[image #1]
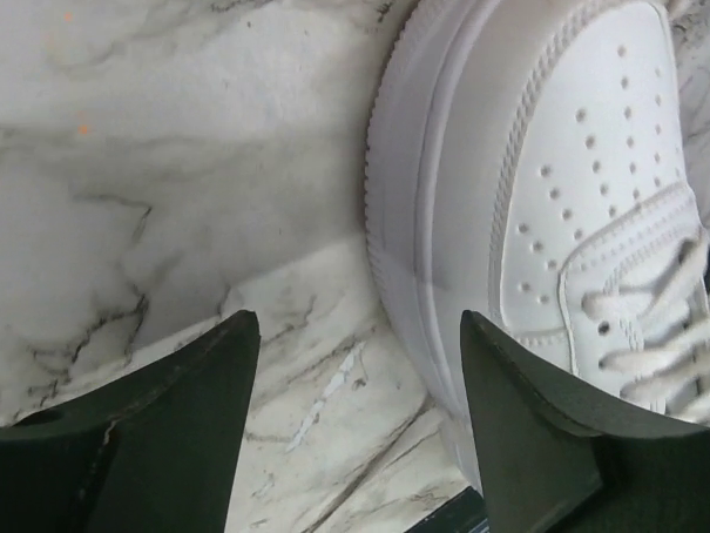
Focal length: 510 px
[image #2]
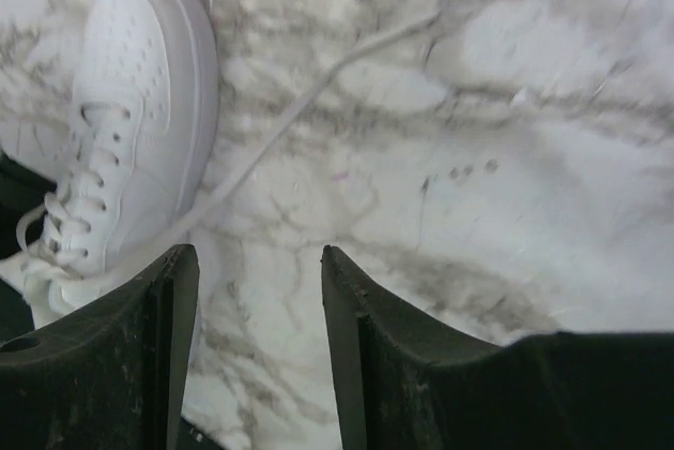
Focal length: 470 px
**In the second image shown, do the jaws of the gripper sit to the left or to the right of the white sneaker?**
right

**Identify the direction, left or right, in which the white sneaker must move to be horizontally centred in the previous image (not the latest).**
left

